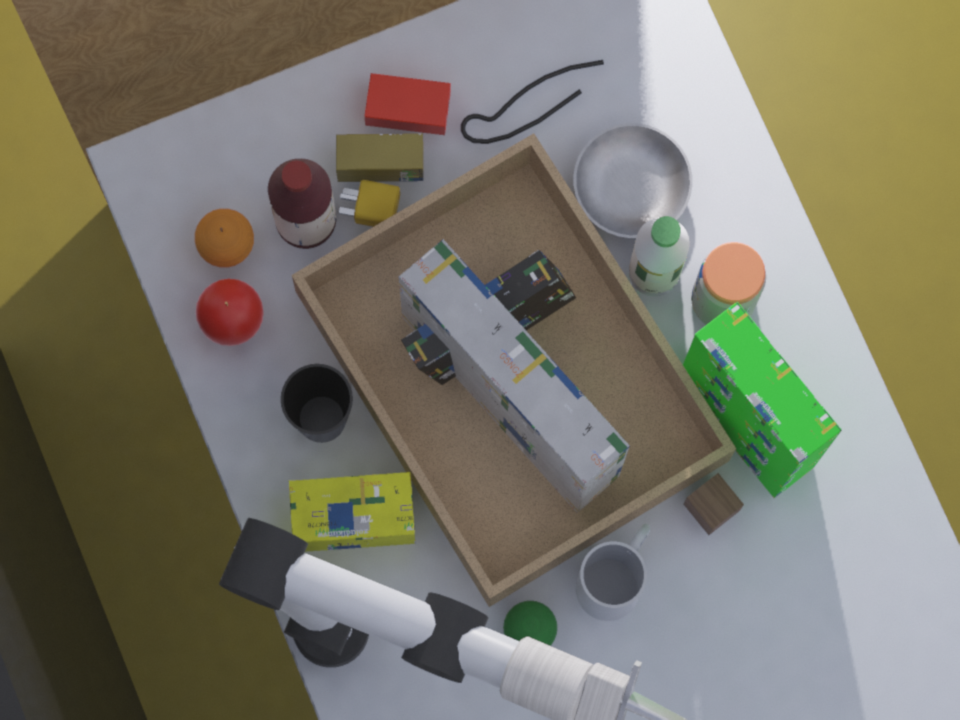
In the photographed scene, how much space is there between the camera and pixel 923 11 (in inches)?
145.92

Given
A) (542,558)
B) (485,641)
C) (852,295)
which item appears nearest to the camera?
(485,641)

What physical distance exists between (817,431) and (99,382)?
1241 millimetres

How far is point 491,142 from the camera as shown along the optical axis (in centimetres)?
295.5

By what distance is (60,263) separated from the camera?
11.882 feet

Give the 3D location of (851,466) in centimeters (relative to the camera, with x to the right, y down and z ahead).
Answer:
(39.6, 11.4, 288.6)

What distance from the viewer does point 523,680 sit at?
8.155 feet

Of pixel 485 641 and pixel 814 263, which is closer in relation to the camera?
pixel 485 641

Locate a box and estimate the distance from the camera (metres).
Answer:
(379, 157), 2.904 metres

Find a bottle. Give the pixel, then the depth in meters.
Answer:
[302,203], 2.797 meters

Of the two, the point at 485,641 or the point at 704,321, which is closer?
the point at 485,641

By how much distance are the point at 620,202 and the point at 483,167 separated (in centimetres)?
16.6

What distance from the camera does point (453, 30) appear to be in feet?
9.796

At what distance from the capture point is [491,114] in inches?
116.76

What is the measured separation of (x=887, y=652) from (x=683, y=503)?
0.867 feet

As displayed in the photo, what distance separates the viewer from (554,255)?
2.930 meters

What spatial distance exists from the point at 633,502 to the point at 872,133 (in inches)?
41.29

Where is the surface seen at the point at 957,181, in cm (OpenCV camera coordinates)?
(64.5, -24.1, 365.6)

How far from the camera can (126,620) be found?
11.553ft
